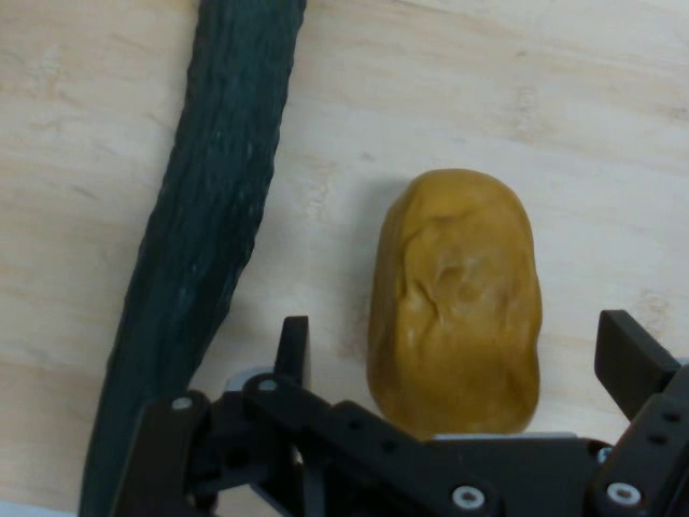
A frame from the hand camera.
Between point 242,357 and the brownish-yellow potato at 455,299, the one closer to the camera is the brownish-yellow potato at 455,299.
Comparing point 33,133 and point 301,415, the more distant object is point 33,133.
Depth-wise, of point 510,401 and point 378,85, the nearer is point 510,401.
